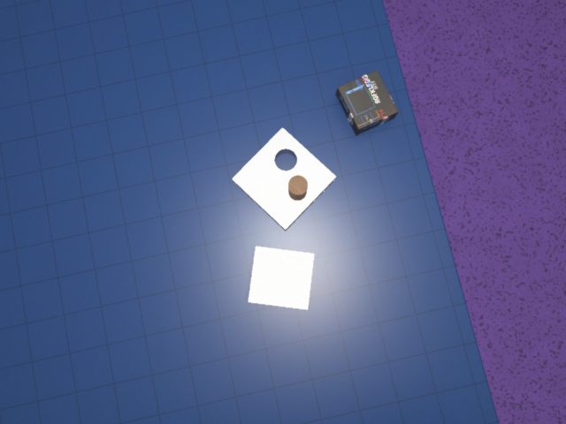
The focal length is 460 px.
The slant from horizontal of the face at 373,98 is 0°.
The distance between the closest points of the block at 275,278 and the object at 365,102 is 17.5 cm.
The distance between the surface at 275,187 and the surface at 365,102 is 16.5 cm.
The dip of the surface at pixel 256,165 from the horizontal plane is 0°.
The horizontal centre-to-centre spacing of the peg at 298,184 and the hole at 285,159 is 4.5 cm.
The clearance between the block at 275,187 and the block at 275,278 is 2.8 cm.
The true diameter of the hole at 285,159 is 3.1 cm.
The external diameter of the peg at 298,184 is 2.5 cm.
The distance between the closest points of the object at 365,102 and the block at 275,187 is 6.5 cm.
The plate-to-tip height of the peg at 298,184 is 4.6 cm.
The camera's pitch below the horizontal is 82°.
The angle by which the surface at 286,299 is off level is 0°.
